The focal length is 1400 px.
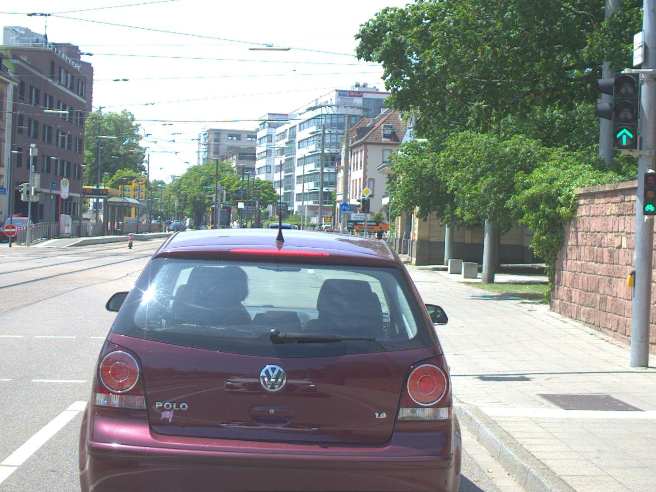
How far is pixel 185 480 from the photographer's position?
5.48m

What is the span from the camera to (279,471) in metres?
5.41

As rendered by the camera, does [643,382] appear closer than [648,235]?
Yes

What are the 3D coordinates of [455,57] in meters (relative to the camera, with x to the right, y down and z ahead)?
(2.46, -3.62, 27.18)

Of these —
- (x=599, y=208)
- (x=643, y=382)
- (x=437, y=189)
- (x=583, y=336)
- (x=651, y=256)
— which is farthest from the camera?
(x=437, y=189)

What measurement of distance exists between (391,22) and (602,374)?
15.3 metres

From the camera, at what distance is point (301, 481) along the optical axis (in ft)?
18.2

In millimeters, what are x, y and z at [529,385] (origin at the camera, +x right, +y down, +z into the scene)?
(1974, 1358, 13806)

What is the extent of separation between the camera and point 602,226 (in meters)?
20.7

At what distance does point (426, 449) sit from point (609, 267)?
1525 centimetres

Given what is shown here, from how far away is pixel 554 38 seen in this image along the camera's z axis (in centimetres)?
2819

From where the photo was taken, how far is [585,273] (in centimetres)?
2189

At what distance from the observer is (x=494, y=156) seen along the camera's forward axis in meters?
41.7

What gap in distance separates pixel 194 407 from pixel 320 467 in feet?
1.81

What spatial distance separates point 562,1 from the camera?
25.3 metres

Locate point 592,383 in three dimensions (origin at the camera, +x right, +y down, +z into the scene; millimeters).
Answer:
(2599, 1339, 13854)

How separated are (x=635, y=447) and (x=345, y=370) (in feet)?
14.4

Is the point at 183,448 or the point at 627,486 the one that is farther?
the point at 627,486

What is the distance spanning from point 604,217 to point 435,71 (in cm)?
843

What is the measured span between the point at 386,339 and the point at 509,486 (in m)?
3.16

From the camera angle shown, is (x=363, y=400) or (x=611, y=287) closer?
(x=363, y=400)

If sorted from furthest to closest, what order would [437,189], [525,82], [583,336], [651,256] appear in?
[437,189] > [525,82] > [583,336] > [651,256]

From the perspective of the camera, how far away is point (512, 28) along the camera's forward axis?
964 inches
